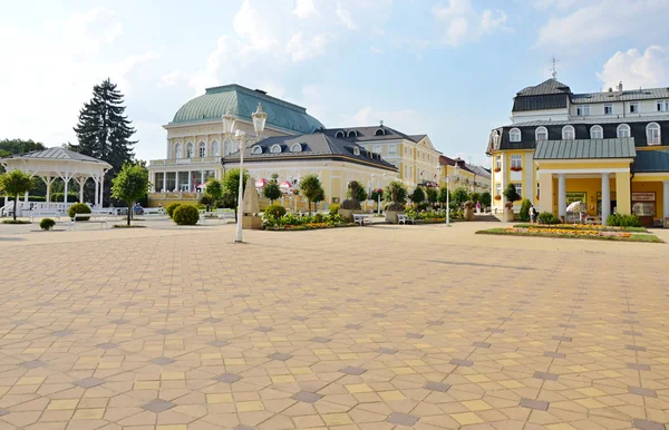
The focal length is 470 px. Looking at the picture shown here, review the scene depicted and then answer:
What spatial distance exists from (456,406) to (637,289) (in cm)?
677

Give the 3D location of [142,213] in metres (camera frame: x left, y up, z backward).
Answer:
(19.97, 0.17, -48.28)

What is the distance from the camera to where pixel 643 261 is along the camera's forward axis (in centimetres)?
1264

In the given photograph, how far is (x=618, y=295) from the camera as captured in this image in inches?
304

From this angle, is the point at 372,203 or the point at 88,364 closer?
the point at 88,364

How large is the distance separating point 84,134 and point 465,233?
6500 centimetres

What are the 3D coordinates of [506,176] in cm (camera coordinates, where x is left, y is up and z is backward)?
(-1850, 413, -4994)

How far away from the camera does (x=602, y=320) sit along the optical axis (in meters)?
6.06

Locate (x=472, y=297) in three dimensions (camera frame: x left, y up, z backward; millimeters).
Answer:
(-2174, -1312, -7344)

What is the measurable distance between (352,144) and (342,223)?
38.3 metres

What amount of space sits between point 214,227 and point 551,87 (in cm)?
4925

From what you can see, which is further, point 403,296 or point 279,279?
point 279,279

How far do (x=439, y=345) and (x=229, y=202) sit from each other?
141 ft

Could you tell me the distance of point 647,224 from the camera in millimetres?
34000

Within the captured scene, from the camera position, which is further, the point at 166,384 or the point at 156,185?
the point at 156,185

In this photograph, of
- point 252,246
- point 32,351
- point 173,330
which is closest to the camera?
point 32,351

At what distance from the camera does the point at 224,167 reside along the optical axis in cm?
6488

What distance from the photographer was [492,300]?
721cm

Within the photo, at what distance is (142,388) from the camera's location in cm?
357

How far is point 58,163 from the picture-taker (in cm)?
3719

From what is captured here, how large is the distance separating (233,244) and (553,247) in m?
11.2

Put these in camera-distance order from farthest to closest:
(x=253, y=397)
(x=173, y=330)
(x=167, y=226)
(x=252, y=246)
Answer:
1. (x=167, y=226)
2. (x=252, y=246)
3. (x=173, y=330)
4. (x=253, y=397)

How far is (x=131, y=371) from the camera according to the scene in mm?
3908
